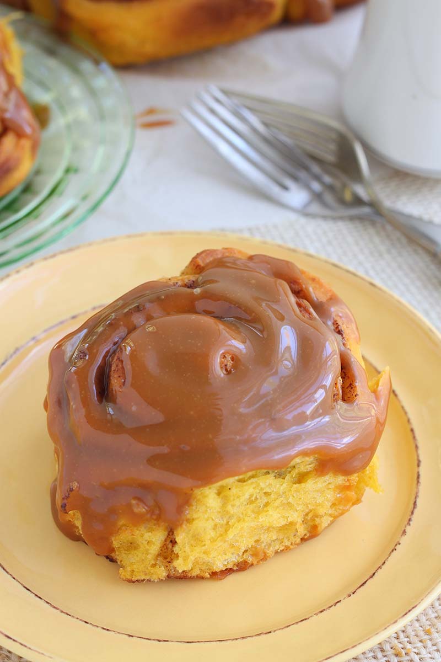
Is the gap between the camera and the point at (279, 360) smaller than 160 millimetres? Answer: no
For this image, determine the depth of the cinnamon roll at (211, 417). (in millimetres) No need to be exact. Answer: 285
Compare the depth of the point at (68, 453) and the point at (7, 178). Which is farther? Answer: point at (7, 178)
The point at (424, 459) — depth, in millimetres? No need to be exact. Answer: 325
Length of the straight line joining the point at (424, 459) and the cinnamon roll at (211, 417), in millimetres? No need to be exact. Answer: 75
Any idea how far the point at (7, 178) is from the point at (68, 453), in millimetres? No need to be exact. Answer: 151
